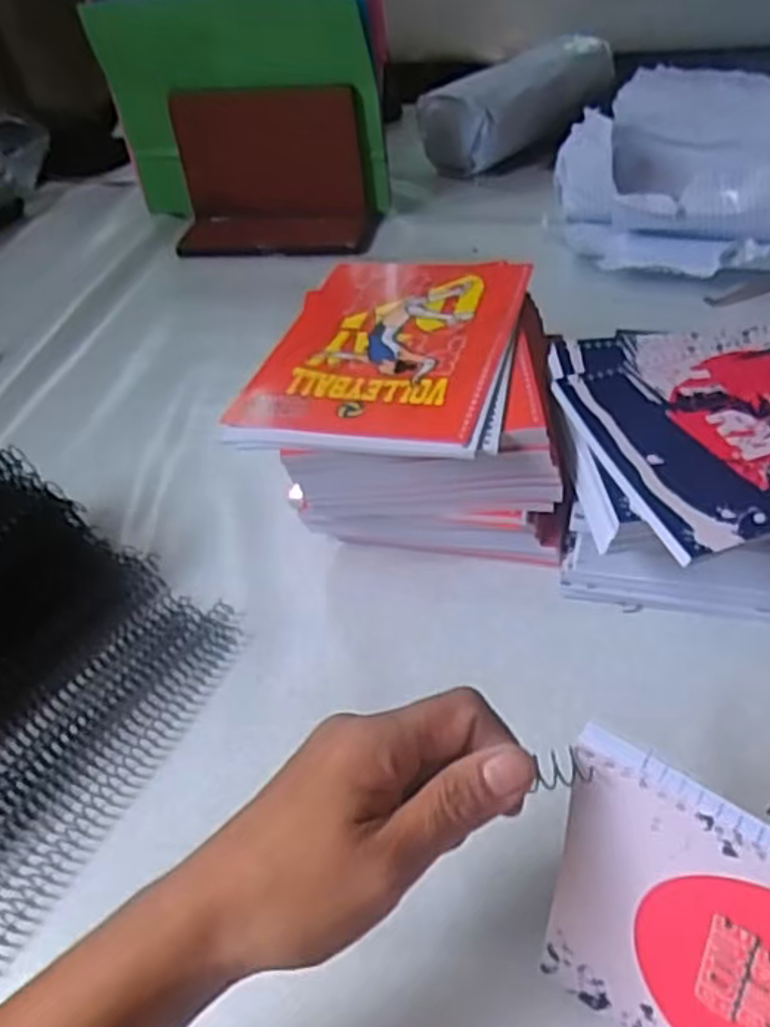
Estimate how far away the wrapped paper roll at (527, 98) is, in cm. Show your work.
Edges: (421, 144), (613, 61)
Real span ~ 24.6 cm
Apparent span = sqrt((613 - 421)**2 + (144 - 61)**2) = 209 px
Focal length ~ 850 px
Depth = focal length * real span / apparent span = 850 * 24.6 / 209 = 100.0 cm
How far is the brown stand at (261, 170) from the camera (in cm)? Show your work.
Edges: (182, 170), (366, 170)
Real span ~ 18.6 cm
Apparent span = 366 - 182 = 184 px
Depth = focal length * real span / apparent span = 850 * 18.6 / 184 = 85.9 cm
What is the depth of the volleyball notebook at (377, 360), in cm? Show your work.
Edges: (226, 435), (531, 267)
Real span ~ 21.4 cm
Apparent span = sqrt((531 - 226)**2 + (435 - 267)**2) = 348 px
Depth = focal length * real span / apparent span = 850 * 21.4 / 348 = 52.3 cm
